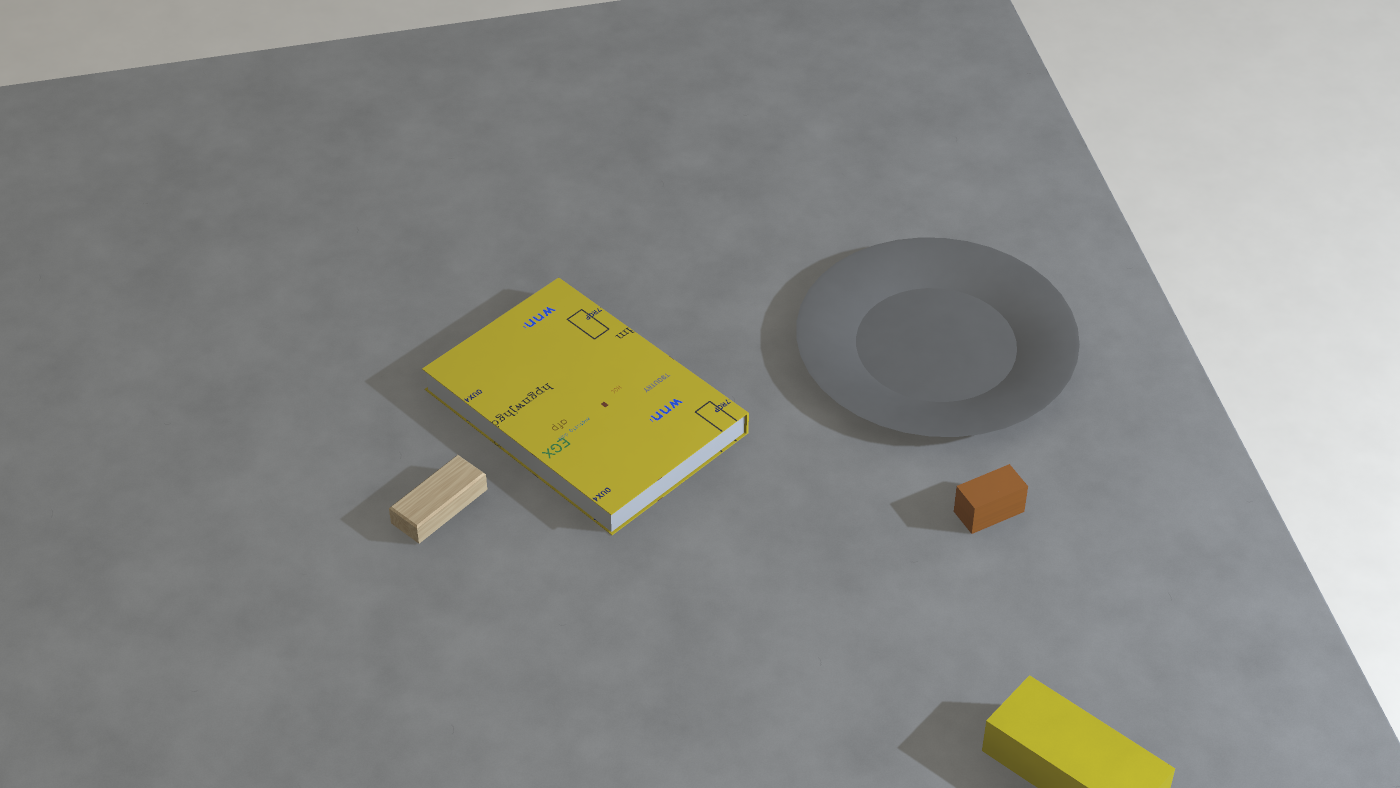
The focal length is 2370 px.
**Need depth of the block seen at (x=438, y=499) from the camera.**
roughly 1.63 m

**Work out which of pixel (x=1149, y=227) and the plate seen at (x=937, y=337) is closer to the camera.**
the plate seen at (x=937, y=337)

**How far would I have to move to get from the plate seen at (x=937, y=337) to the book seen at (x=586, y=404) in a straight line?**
roughly 0.27 m

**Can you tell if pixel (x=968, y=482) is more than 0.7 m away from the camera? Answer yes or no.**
yes

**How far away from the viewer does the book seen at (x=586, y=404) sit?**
roughly 1.68 m

